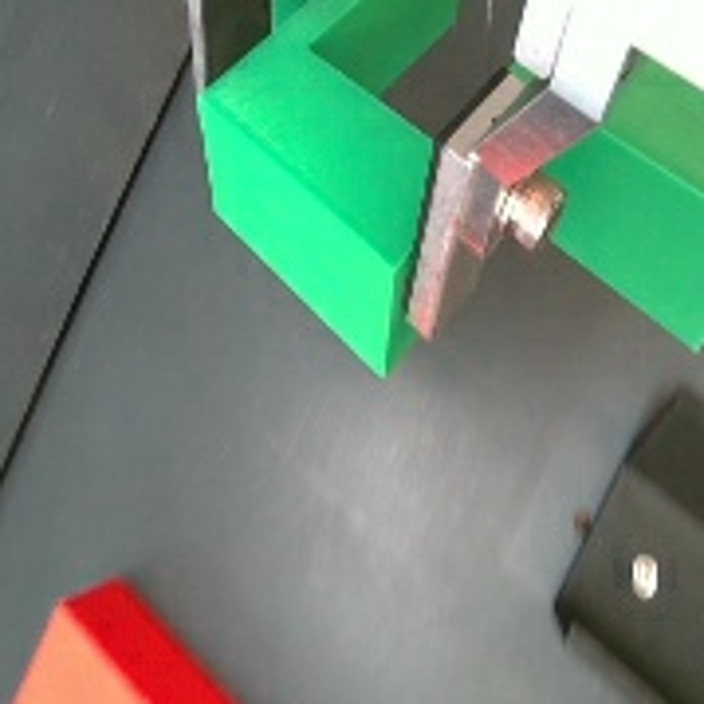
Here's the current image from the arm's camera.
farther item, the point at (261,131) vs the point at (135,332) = point at (135,332)
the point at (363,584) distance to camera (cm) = 31
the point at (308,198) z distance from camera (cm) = 14
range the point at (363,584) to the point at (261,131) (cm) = 21
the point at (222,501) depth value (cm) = 32
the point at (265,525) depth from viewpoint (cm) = 32
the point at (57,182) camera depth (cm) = 32
